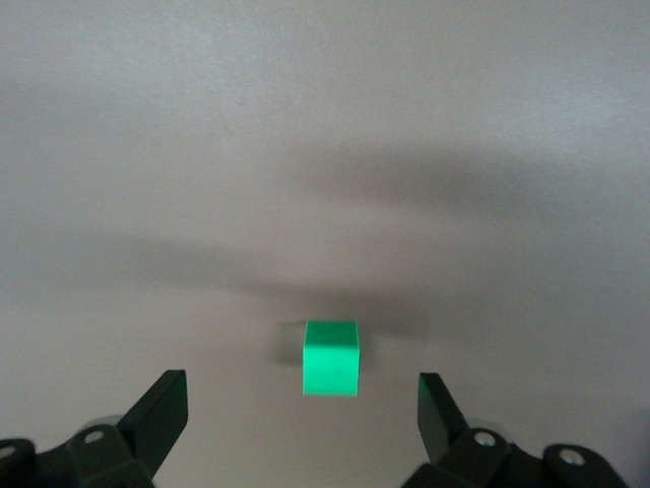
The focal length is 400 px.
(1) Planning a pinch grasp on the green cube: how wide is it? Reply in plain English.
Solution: The green cube is roughly 0.032m across.
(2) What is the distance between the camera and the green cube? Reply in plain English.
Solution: The camera is separated from the green cube by 0.222m.
